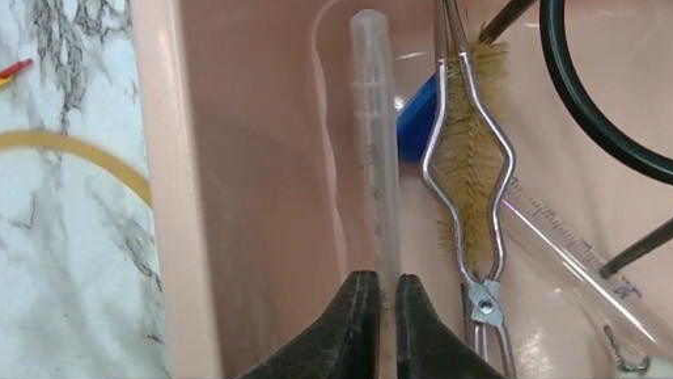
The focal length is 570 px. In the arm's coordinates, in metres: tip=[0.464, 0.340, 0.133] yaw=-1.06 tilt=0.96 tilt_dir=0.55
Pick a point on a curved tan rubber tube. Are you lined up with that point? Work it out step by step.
Curved tan rubber tube: pixel (11, 139)
Spot straight below the gripper: (413, 274)
Offset right in the picture ≈ -0.197 m
Offset up in the picture ≈ 0.067 m
Picture right, in the arm's axes = (cos(yaw), sin(yaw)) = (cos(-1.06), sin(-1.06)) = (0.489, -0.872)
Picture up, in the arm's axes = (-sin(yaw), cos(yaw)) = (0.872, 0.489)
Move = offset right · picture right + offset up · picture up = -0.197 · (0.489, -0.872) + 0.067 · (0.872, 0.489) = (-0.038, 0.205) m
New position = tip + move = (0.464, 0.340) + (-0.038, 0.205) = (0.426, 0.545) m
Distance to move = √((-0.038)² + 0.205²) = 0.208 m
Lined up (within 0.02 m)? 0.208 ≥ 0.02, so no
